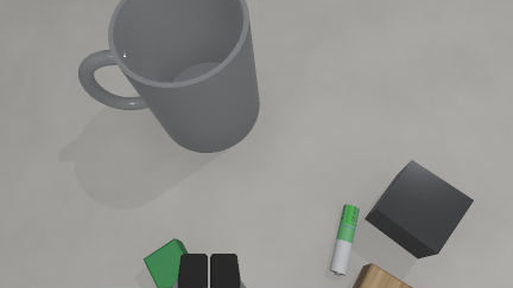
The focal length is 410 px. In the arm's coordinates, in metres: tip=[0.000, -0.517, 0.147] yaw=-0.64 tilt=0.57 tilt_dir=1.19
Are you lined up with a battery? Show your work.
Battery: pixel (344, 240)
Going straight down, the gripper lands at: (246, 285)
Offset right in the picture ~ 0.067 m
Offset up in the picture ~ 0.026 m
Picture right, in the arm's axes = (cos(yaw), sin(yaw)) = (cos(-0.64), sin(-0.64)) = (0.802, -0.597)
Picture up, in the arm's axes = (-sin(yaw), cos(yaw)) = (0.597, 0.802)
Move = offset right * picture right + offset up * picture up = 0.067 * (0.802, -0.597) + 0.026 * (0.597, 0.802) = (0.069, -0.019) m
Goal = tip + move = (0.000, -0.517) + (0.069, -0.019) = (0.069, -0.536) m
Distance to move = sqrt(0.069**2 + (-0.019)**2) = 0.072 m
Lined up (within 0.02 m)? 0.072 >= 0.02, so no
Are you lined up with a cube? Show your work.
Cube: pixel (165, 264)
Going straight down, the gripper lands at: (246, 285)
Offset right in the picture ~ -0.049 m
Offset up in the picture ~ 0.012 m
Picture right, in the arm's axes = (cos(yaw), sin(yaw)) = (cos(-0.64), sin(-0.64)) = (0.802, -0.597)
Picture up, in the arm's axes = (-sin(yaw), cos(yaw)) = (0.597, 0.802)
Move = offset right * picture right + offset up * picture up = -0.049 * (0.802, -0.597) + 0.012 * (0.597, 0.802) = (-0.032, 0.039) m
Goal = tip + move = (0.000, -0.517) + (-0.032, 0.039) = (-0.032, -0.478) m
Distance to move = sqrt((-0.032)**2 + 0.039**2) = 0.050 m
Lined up (within 0.02 m)? 0.050 >= 0.02, so no
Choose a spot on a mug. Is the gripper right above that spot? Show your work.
Mug: pixel (182, 46)
Going straight down, the gripper lands at: (246, 285)
Offset right in the picture ~ -0.039 m
Offset up in the picture ~ 0.169 m
Picture right, in the arm's axes = (cos(yaw), sin(yaw)) = (cos(-0.64), sin(-0.64)) = (0.802, -0.597)
Picture up, in the arm's axes = (-sin(yaw), cos(yaw)) = (0.597, 0.802)
Move = offset right * picture right + offset up * picture up = -0.039 * (0.802, -0.597) + 0.169 * (0.597, 0.802) = (0.070, 0.159) m
Goal = tip + move = (0.000, -0.517) + (0.070, 0.159) = (0.070, -0.358) m
Distance to move = sqrt(0.070**2 + 0.159**2) = 0.174 m
Lined up (within 0.02 m)? 0.174 >= 0.02, so no
